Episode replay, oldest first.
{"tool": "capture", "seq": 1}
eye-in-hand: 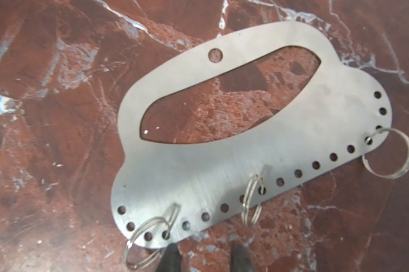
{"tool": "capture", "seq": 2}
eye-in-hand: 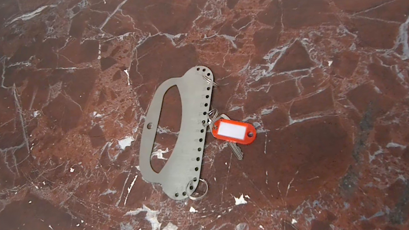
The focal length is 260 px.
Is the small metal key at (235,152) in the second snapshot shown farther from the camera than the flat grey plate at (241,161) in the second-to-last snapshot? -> yes
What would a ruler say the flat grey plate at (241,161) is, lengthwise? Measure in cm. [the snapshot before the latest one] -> 13.8 cm
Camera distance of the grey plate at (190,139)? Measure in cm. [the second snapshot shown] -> 29.7 cm
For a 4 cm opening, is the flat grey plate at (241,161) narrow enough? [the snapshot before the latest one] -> no
